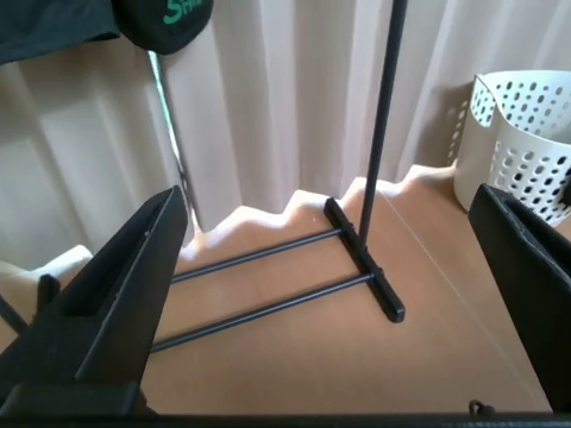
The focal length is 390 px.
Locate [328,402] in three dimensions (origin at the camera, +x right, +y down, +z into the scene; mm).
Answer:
(84, 365, 751)

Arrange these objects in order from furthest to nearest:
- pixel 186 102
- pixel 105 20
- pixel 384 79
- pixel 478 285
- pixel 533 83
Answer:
pixel 533 83, pixel 478 285, pixel 186 102, pixel 384 79, pixel 105 20

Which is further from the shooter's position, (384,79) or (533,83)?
(533,83)

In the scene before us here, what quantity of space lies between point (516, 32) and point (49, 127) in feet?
3.545

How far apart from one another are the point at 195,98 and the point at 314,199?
477mm

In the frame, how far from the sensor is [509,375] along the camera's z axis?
77.4 cm

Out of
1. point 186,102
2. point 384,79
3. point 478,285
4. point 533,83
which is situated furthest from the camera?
point 533,83

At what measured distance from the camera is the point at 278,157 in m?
0.954

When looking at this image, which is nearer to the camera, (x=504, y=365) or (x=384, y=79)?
(x=384, y=79)

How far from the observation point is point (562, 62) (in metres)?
1.049

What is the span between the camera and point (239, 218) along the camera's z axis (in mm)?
1098

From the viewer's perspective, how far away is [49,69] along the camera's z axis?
0.668 metres

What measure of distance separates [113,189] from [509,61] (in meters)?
1.055

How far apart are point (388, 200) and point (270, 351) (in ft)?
1.885

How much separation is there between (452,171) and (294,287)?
64.7 centimetres

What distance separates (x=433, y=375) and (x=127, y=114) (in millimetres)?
800

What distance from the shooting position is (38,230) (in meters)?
0.918

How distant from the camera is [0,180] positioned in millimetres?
809

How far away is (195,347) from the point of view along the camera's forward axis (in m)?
0.840

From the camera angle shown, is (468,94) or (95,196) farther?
(468,94)

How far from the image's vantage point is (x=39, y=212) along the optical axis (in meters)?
0.893

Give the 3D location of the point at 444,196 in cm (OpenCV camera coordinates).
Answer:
(48.1, -5.3, 116.0)

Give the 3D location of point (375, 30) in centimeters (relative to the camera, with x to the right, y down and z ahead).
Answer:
(20.1, -41.1, 86.0)
